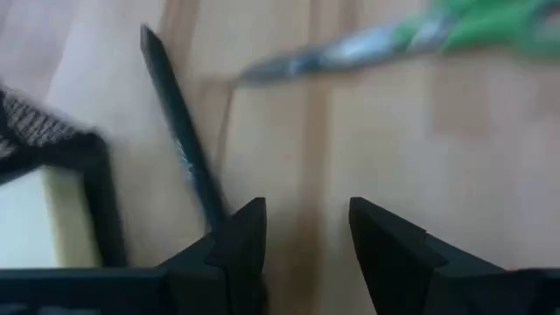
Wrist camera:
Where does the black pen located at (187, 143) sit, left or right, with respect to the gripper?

left

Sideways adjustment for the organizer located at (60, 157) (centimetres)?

left: 9.6 centimetres

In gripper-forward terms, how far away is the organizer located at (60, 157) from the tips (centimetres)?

0.5 centimetres

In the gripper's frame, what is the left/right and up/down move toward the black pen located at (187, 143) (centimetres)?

left: 5.0 centimetres and up: 2.1 centimetres

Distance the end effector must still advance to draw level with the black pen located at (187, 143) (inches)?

0.7 inches

